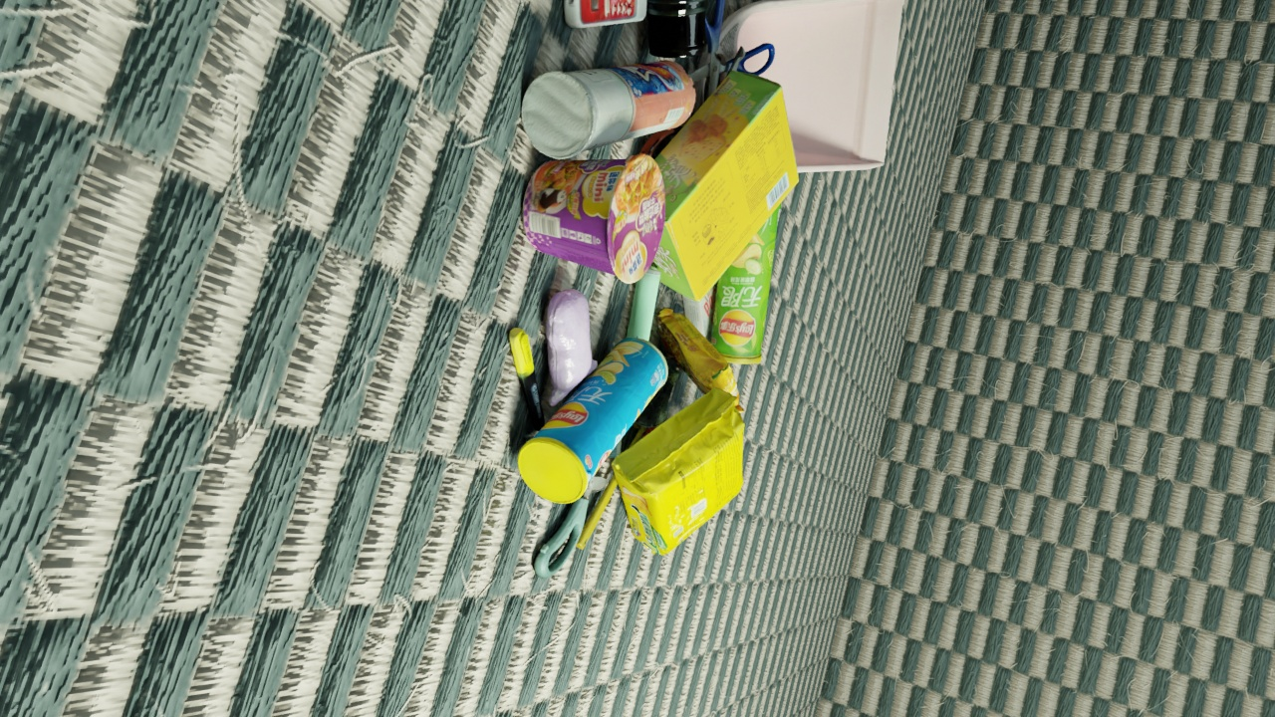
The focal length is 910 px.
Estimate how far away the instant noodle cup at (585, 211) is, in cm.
81.5
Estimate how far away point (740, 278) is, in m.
1.140
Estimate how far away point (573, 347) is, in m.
0.869
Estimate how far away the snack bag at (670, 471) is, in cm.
110.0
